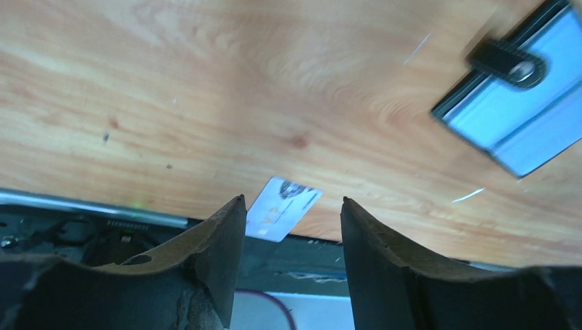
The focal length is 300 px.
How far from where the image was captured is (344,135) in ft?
0.782

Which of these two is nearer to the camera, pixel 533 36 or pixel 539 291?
pixel 539 291

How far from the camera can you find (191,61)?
182 millimetres

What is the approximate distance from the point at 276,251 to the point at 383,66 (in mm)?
231

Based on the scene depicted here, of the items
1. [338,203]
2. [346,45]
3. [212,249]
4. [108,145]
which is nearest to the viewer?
[212,249]

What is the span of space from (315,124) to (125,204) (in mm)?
178

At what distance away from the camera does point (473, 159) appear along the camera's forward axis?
280 mm

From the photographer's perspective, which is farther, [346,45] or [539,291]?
[346,45]

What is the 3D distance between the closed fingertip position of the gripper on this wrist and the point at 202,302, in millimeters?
77

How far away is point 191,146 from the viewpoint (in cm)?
22.5

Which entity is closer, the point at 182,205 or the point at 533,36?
the point at 533,36

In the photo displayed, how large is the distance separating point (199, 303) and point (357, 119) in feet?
0.605

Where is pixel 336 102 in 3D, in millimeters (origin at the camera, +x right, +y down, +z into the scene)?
(29, -48, 217)

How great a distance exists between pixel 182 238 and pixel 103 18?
142 mm

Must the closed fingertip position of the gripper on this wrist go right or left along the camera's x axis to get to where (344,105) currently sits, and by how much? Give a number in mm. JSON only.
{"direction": "right", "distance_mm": 37}

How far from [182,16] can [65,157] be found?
0.140 m

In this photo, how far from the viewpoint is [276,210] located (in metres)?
0.290

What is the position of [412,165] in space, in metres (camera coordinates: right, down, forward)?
(0.107, -0.002, 0.274)

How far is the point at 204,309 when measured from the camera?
0.263 ft

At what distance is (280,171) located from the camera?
256mm

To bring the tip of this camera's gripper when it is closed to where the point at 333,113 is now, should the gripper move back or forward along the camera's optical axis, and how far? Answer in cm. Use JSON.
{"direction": "forward", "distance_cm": 7.3}

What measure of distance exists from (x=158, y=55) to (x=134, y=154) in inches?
3.28

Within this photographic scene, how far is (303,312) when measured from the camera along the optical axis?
46.7 cm

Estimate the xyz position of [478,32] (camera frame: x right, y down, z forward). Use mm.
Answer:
(121, -90, 195)

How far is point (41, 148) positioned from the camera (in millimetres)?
207

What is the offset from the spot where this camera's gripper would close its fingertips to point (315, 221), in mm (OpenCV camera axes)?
(21, 39, 163)

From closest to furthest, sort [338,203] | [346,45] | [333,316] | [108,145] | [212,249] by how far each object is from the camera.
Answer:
[212,249]
[346,45]
[108,145]
[338,203]
[333,316]
